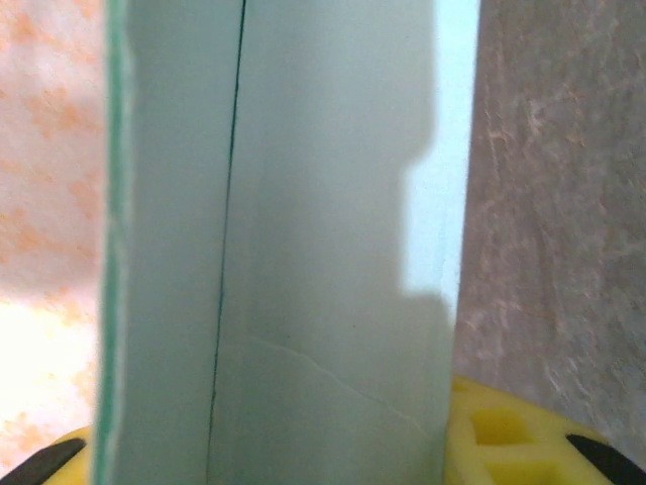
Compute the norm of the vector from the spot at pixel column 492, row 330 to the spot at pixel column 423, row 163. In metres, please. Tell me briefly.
Roughly 0.218 meters.
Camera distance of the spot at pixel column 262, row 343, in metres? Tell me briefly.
That's 0.066 meters.
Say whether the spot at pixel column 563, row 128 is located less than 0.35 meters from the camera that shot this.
Yes.
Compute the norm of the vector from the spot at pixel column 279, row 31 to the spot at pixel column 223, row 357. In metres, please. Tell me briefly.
They're about 0.056 meters apart.
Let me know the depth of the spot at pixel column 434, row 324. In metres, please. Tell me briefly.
Looks like 0.063 meters.
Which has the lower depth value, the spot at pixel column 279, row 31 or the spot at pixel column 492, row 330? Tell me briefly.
The spot at pixel column 279, row 31, it seems.
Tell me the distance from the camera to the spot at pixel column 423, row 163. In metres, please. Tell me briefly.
Somewhere near 0.064 meters.
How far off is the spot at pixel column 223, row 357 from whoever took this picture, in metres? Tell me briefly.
Around 0.066 meters.
